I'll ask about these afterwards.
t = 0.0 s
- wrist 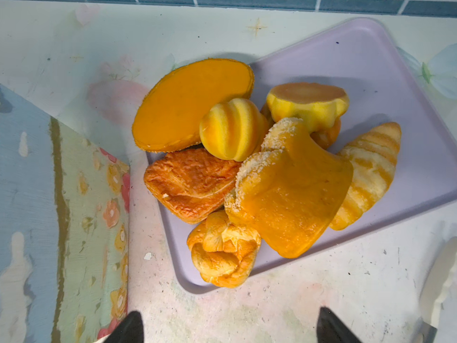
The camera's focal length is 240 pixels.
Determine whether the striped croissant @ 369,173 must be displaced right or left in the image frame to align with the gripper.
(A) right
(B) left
B
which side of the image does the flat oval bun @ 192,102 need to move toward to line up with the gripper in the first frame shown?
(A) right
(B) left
A
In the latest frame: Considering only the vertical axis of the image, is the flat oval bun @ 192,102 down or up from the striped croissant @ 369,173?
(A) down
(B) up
B
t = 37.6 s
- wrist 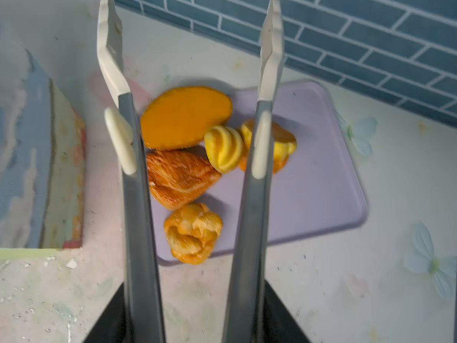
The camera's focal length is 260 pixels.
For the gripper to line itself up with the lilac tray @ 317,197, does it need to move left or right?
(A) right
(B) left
A
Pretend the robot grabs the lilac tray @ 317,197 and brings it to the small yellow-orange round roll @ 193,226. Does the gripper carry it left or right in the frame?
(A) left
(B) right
A
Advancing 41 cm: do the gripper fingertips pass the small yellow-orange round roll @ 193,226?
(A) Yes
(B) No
A
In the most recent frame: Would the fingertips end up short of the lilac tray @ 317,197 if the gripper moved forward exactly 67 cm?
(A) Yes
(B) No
B
